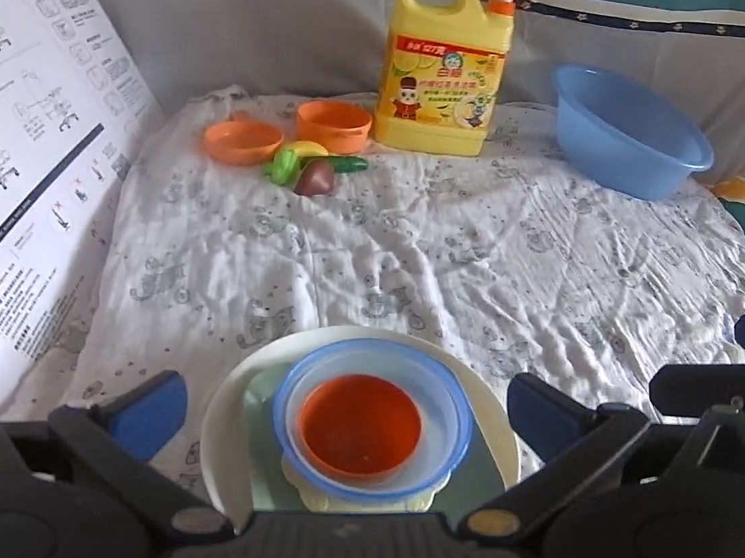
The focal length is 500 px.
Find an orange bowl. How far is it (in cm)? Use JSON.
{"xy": [356, 425], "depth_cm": 26.6}
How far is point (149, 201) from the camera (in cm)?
48.3
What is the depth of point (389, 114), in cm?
61.3
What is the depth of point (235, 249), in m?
0.436
